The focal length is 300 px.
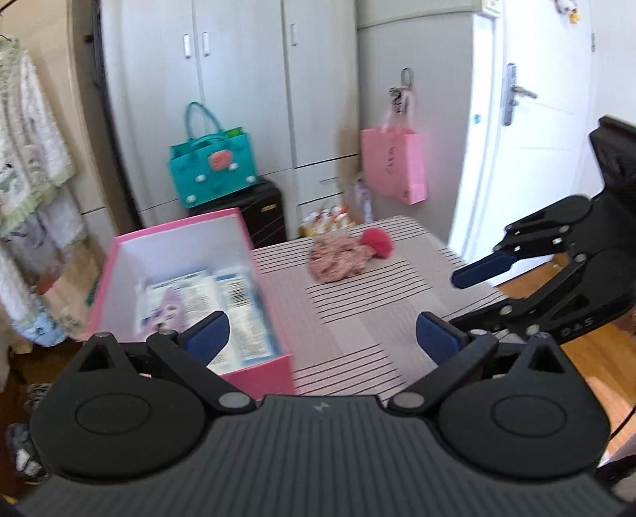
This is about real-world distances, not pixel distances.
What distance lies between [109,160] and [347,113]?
3.745ft

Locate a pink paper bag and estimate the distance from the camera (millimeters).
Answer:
(393, 165), 1076 millimeters

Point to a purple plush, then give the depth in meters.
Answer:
(171, 306), 0.364 meters

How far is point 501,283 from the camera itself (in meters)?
1.316

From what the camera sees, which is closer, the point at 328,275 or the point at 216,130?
the point at 328,275

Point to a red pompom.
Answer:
(378, 242)

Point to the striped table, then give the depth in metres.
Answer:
(357, 318), 0.399 metres

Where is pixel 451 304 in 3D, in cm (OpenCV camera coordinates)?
(19.6, 8.9, 41.0)

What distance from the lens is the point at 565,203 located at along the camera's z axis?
17.8cm

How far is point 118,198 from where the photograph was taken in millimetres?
1163

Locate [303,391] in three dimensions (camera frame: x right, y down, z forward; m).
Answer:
(-0.020, 0.166, 0.309)

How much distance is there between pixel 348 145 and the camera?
137.5 centimetres

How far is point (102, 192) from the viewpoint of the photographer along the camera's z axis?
101.8 cm

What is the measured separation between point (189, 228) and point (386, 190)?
2.926ft

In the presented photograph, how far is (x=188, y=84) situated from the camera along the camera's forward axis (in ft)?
2.970

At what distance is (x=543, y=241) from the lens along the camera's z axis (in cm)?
17.6

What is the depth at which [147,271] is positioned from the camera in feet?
1.414

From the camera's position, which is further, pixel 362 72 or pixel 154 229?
pixel 362 72

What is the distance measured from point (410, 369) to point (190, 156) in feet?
2.907

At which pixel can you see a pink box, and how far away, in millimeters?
(119, 254), 376 millimeters

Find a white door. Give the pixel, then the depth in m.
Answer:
(536, 119), 0.833 m

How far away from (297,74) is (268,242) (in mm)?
707
